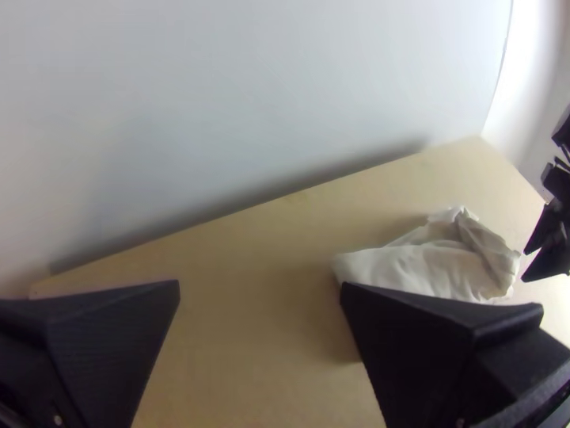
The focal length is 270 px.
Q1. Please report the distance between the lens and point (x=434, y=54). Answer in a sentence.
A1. That's 52.6 centimeters.

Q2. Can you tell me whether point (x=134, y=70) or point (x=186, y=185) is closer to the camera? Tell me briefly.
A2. Closer: point (x=134, y=70)

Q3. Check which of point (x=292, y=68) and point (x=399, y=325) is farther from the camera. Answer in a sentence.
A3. Point (x=292, y=68) is farther.

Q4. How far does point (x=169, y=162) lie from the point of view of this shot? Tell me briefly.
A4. Roughly 47.6 centimeters from the viewpoint.

